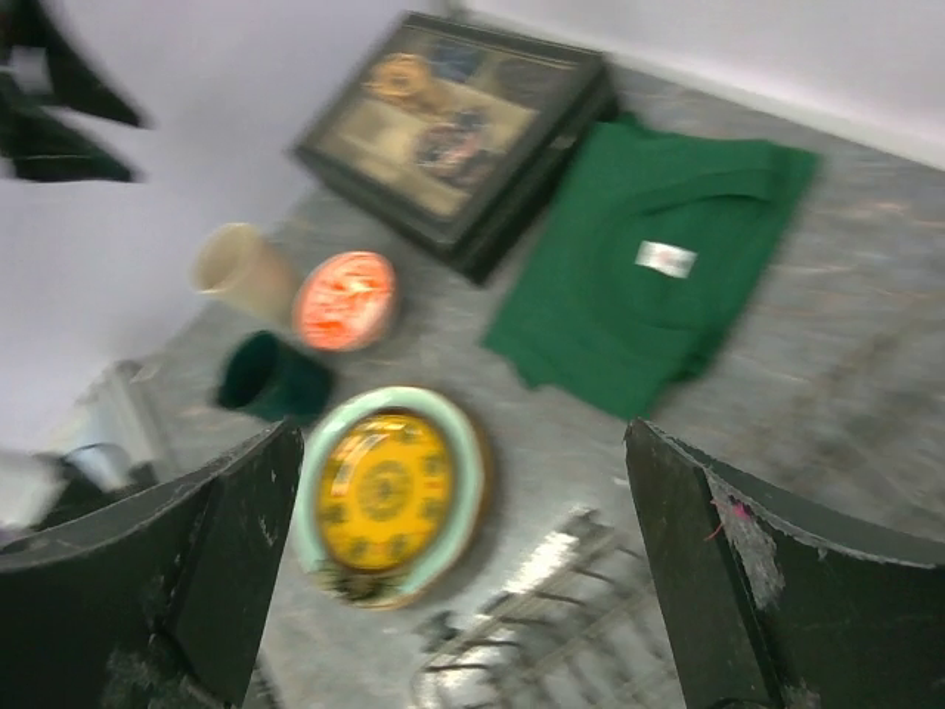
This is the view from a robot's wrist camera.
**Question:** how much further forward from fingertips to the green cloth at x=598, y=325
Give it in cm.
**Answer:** The green cloth at x=598, y=325 is 25.9 cm ahead.

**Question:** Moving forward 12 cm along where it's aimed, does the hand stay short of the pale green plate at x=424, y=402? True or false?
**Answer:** True.

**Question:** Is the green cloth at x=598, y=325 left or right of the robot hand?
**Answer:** Right, no doubt.

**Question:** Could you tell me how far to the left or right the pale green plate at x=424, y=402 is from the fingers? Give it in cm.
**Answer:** Should be 3.8 cm to the left.

